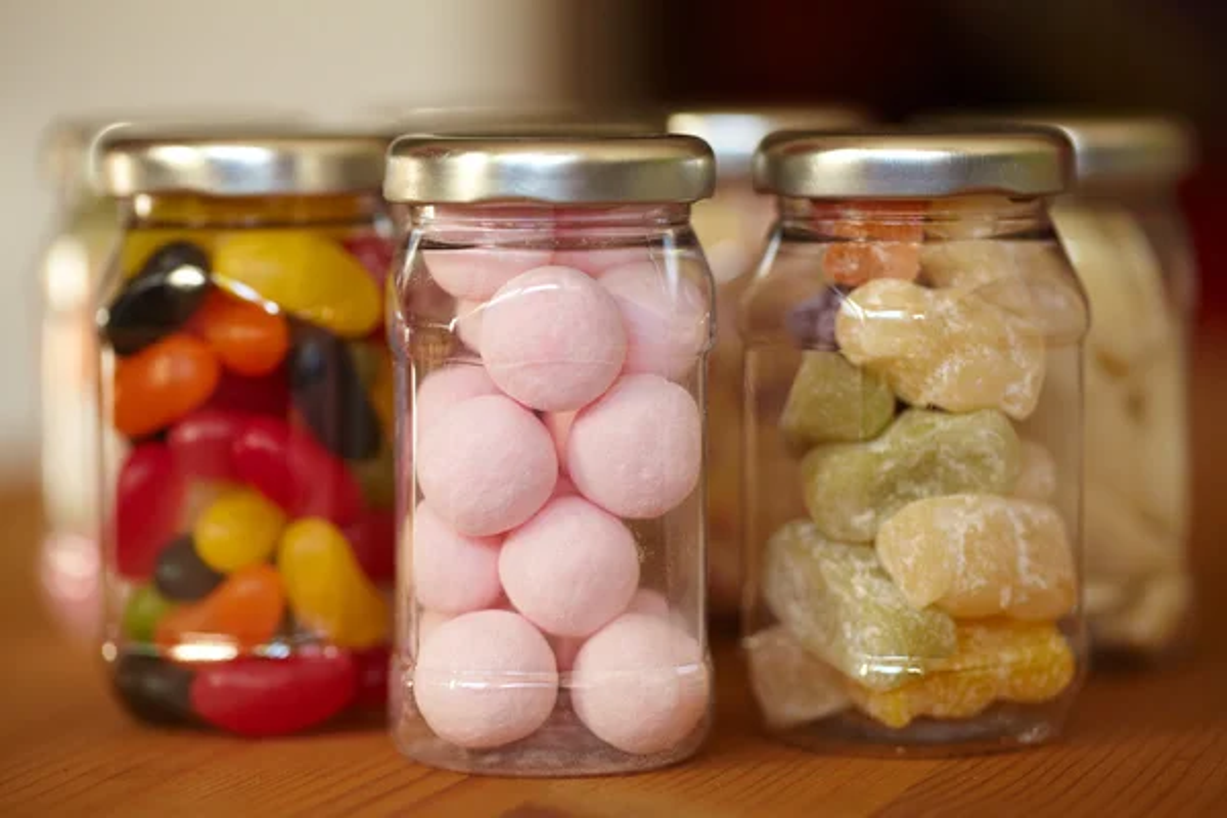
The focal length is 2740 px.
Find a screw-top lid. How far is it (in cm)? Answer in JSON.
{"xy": [549, 168], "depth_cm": 38.5}
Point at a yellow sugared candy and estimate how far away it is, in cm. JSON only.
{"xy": [978, 675], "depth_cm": 40.4}
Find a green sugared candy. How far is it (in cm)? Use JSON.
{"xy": [909, 469], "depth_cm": 40.2}
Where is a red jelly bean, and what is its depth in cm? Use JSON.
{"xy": [275, 692], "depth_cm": 42.2}
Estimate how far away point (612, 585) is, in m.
0.39
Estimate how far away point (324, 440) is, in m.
0.43
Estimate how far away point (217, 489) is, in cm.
42.7
